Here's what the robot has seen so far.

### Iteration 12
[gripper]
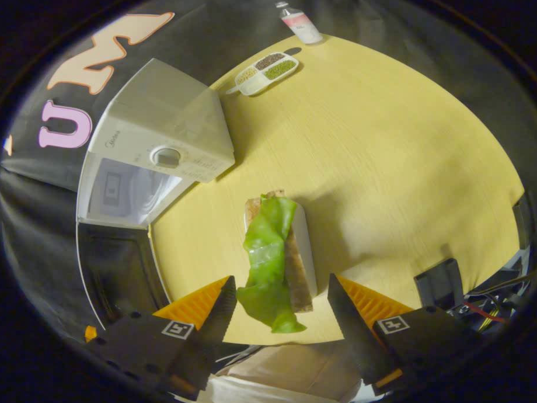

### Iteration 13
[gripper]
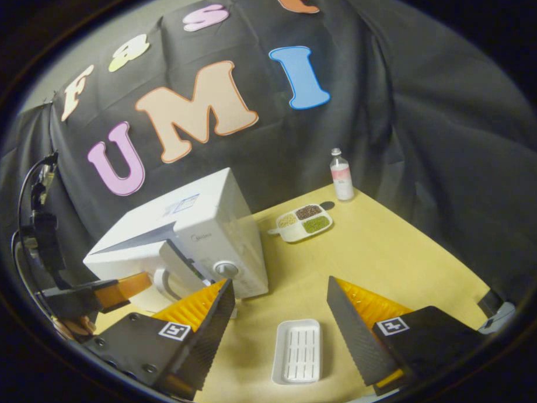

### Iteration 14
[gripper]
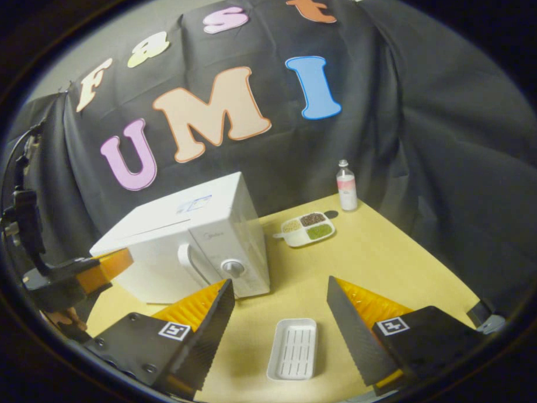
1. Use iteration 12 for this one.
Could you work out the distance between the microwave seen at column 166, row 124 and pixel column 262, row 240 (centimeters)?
20.8
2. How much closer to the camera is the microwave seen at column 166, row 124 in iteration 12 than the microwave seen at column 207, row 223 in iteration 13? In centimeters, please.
5.4
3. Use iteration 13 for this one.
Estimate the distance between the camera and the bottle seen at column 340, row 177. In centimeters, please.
54.4
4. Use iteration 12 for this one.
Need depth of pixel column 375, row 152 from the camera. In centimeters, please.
20.8
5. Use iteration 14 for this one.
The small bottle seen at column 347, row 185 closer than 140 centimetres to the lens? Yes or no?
Yes
